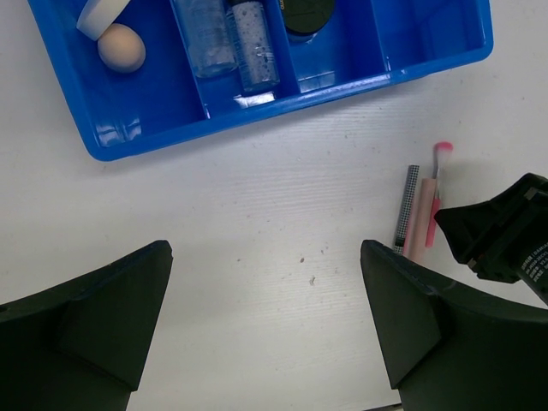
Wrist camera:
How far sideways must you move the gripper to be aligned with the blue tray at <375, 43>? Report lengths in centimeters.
Right by 9.6 centimeters
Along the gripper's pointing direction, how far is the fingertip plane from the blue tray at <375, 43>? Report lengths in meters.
About 0.223 meters
